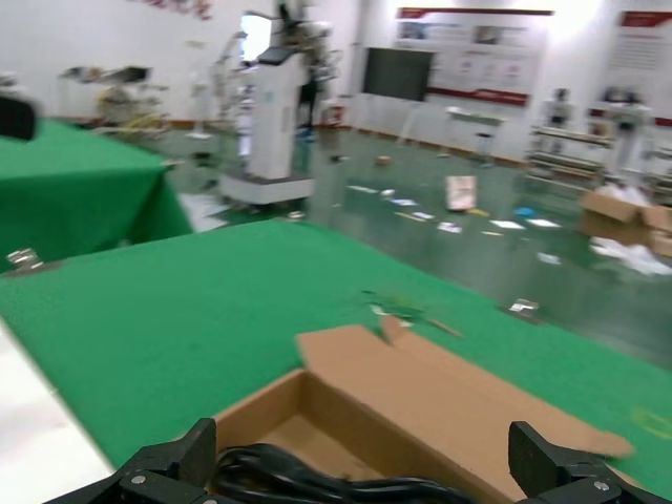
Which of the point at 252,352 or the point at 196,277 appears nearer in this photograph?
the point at 252,352

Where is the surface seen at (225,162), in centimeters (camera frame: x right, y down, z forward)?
(-129.4, -105.9, 470.5)

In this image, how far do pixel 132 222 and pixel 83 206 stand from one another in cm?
15.9

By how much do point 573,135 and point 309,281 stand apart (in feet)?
19.677

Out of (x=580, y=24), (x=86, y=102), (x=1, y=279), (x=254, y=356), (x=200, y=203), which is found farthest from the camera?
(x=580, y=24)

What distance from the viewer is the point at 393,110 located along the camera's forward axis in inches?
287.81

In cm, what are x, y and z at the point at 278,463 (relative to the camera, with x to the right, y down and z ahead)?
(-4.8, 16.8, 32.8)

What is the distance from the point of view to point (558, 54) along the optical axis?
19.662 feet

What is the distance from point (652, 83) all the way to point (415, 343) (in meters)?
6.804

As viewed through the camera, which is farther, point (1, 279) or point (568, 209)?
point (568, 209)

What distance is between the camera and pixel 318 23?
2987mm

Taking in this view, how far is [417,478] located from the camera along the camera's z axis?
1.091 ft

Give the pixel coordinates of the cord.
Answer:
[306,485]

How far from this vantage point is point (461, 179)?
13.433 feet

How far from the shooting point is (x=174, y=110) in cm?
608.9

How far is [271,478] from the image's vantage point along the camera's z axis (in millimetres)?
322

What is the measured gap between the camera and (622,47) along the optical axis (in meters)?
5.541

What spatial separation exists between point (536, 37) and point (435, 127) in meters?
1.992
